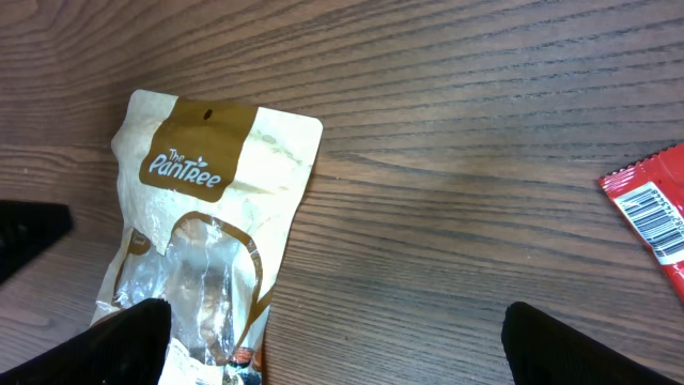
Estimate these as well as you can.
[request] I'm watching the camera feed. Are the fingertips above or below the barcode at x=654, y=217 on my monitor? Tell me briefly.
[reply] In the shot, the fingertips are below the barcode at x=654, y=217.
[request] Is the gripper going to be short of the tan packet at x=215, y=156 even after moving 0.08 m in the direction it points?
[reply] yes
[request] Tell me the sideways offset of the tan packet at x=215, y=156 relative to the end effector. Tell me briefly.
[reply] 0.080 m to the left or so.
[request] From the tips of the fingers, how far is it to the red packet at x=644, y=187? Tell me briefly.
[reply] About 0.148 m.
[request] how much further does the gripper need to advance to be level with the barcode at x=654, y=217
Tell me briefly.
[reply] Roughly 0.059 m.
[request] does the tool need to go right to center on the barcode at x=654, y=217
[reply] yes
